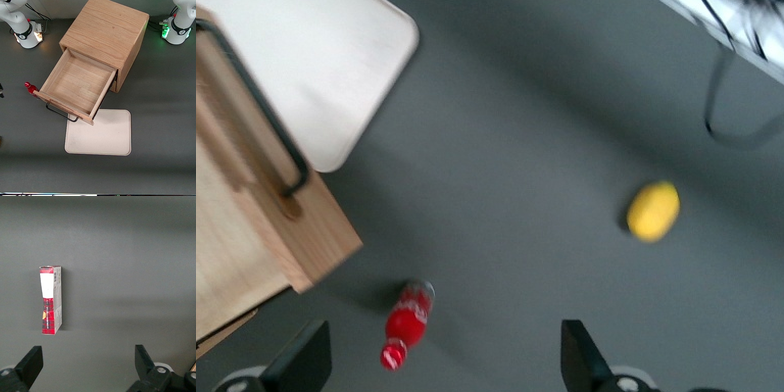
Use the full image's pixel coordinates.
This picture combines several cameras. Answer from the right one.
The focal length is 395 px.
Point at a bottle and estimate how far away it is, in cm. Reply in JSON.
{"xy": [405, 324], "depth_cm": 50.5}
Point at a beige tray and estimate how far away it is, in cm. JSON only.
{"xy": [307, 40], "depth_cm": 57.7}
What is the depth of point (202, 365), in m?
0.666
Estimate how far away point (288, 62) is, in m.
0.582
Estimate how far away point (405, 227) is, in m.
0.618
